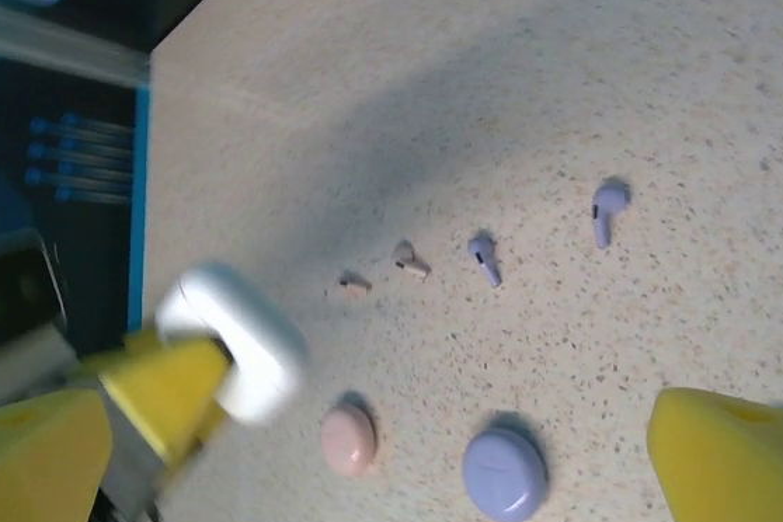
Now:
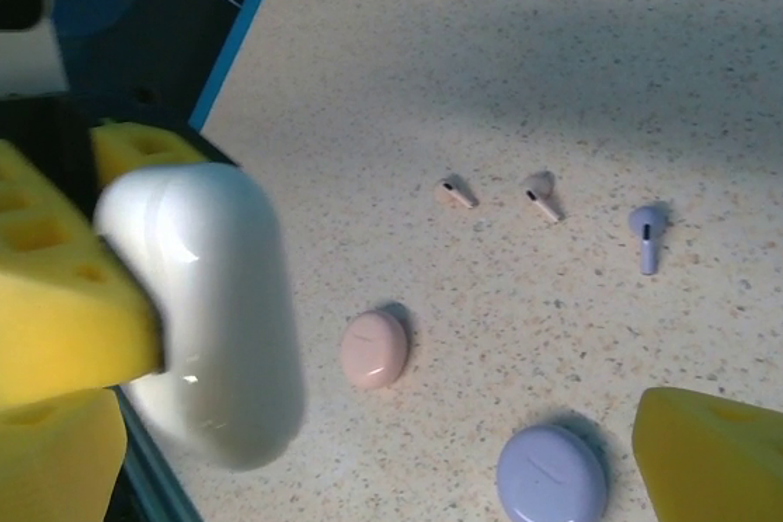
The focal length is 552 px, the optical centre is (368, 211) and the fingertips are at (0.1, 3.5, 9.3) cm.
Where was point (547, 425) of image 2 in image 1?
[484, 431]
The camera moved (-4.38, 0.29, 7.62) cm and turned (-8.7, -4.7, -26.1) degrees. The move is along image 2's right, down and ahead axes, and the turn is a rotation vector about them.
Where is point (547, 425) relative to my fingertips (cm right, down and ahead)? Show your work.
Match in image 1: (484, 431)
Lens distortion: small
Corrected for the turn = (484, 431) rotated by (8.7, 4.7, 26.1) degrees = (436, 380)
Shift in x = 436 − 547 = -111 px
Pixels from centre = 436 − 368 = 68 px
Depth = (focal length × move right − pixels from centre × move ahead) / shift = (552 × (-4.38) − 68 × 7.62) / (-111) = (-2417.76 − 518.16) / (-111) = -2935.92 / (-111) = 26.4 cm
Right of the camera ≈ 8.7 cm
Down from the camera ≈ 10.4 cm
From the fingertips = (right, down, depth) − fingertips = (8.7, 10.4, 26.4) − (0.1, 3.5, 9.3) = (8.6, 6.9, 17.1) cm
Is that point where the fingertips would close? no
